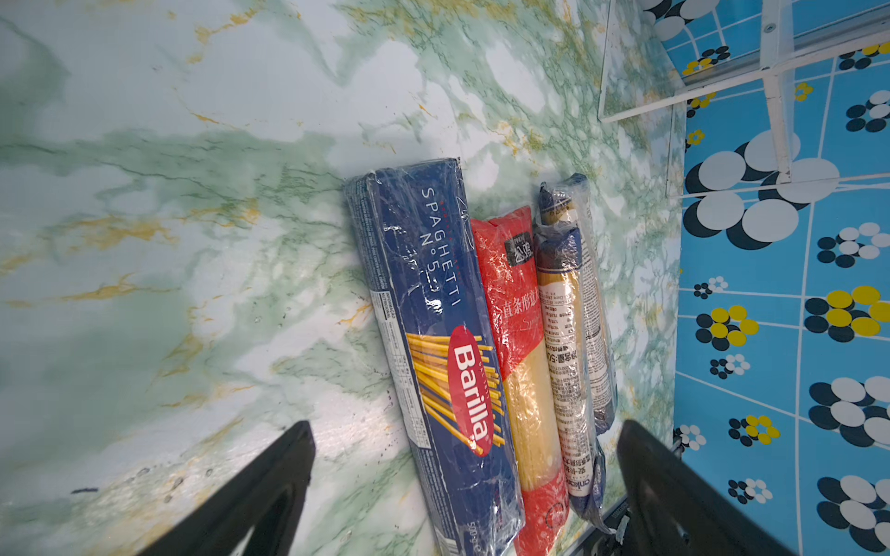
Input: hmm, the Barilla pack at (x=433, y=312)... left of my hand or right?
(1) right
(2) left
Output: (2) left
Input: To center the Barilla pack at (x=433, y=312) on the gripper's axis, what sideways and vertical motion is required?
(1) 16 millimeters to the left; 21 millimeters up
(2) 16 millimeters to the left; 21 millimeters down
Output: (2) 16 millimeters to the left; 21 millimeters down
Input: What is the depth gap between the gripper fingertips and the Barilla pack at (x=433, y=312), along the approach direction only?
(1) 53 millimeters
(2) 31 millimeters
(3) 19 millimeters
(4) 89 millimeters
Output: (4) 89 millimeters
